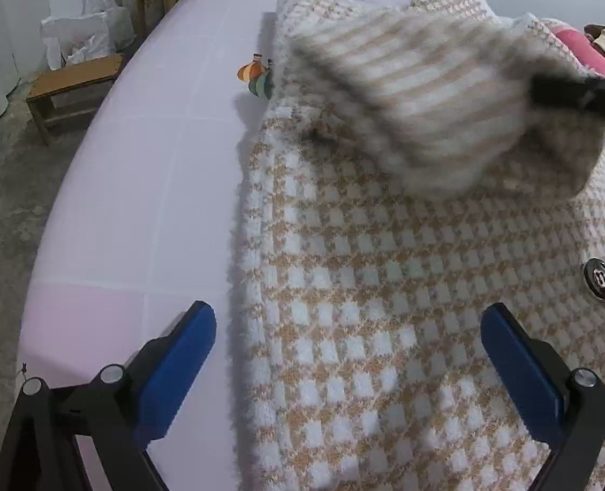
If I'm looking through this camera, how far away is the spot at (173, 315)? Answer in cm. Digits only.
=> 11.8
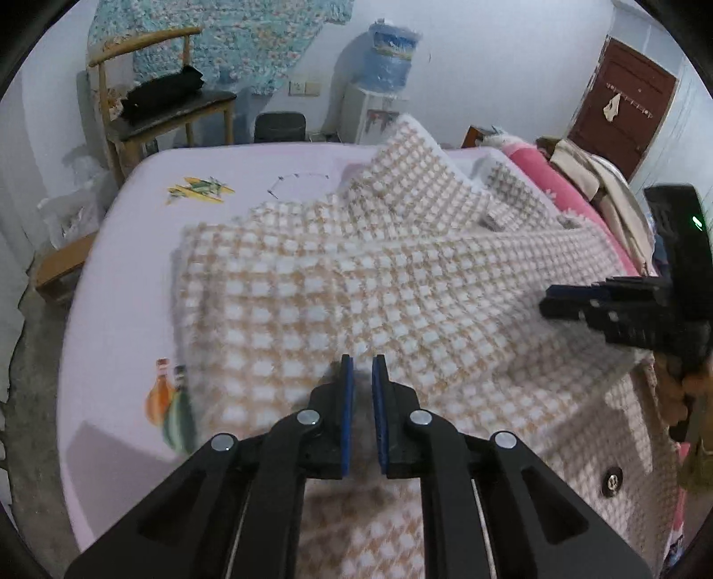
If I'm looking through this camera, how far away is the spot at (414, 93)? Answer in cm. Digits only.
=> 116.8
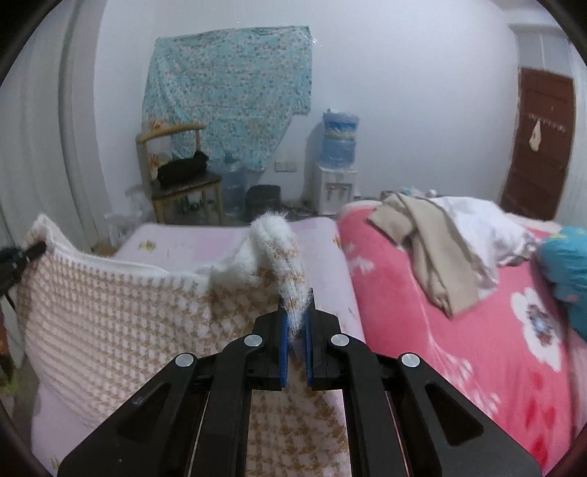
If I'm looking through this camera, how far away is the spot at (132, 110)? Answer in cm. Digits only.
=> 113.4
